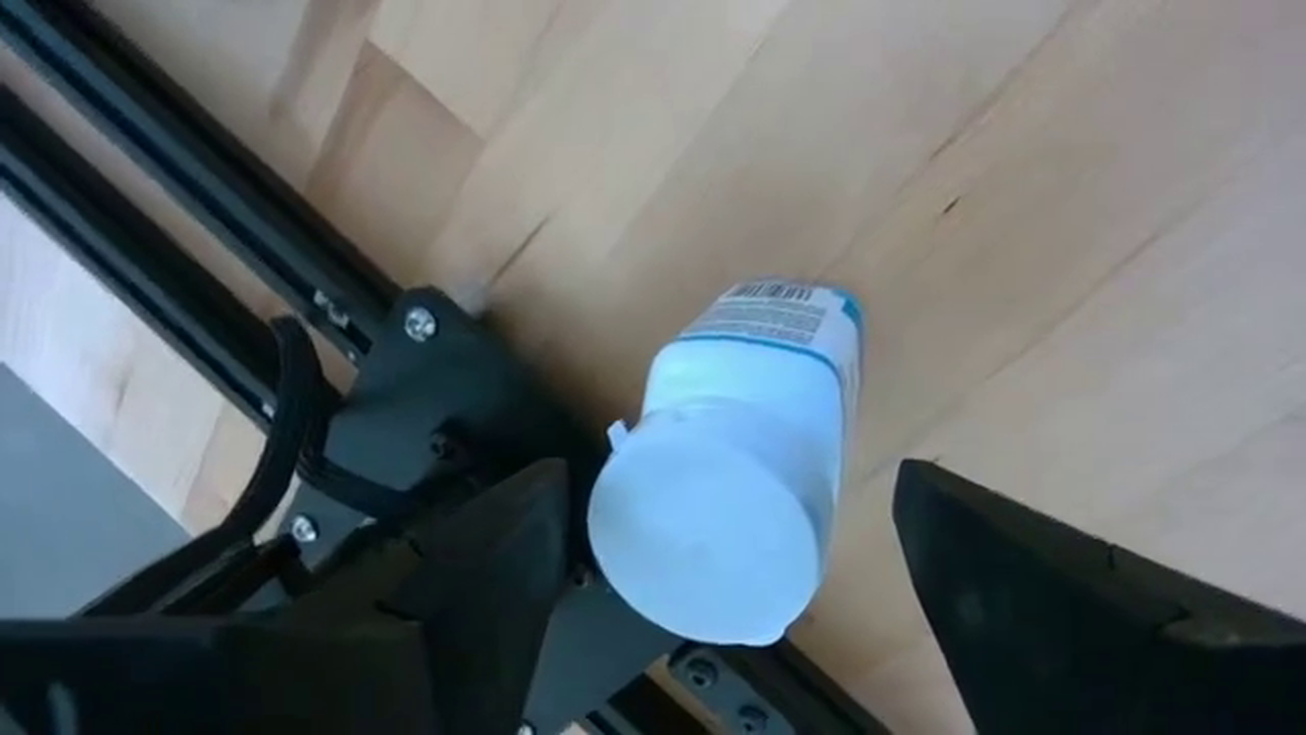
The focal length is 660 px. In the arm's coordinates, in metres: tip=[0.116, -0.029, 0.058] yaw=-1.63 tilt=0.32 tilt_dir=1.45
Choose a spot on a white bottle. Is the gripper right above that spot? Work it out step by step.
White bottle: at (715, 499)
Going straight down, the gripper lands at: (719, 489)
Error right in the picture ≈ 0.001 m
Error up in the picture ≈ 0.003 m
Picture right, in the arm's axes = (cos(yaw), sin(yaw)) = (cos(-1.63), sin(-1.63)) = (-0.059, -0.998)
Picture up, in the arm's axes = (-sin(yaw), cos(yaw)) = (0.998, -0.059)
Move = error right × picture right + error up × picture up = 0.001 × (-0.059, -0.998) + 0.003 × (0.998, -0.059) = (0.003, -0.001) m
Target = tip + move = (0.116, -0.029) + (0.003, -0.001) = (0.119, -0.030) m
Distance to move = √(0.003² + (-0.001)²) = 0.003 m
Lined up (within 0.02 m)? 0.003 < 0.02, so yes
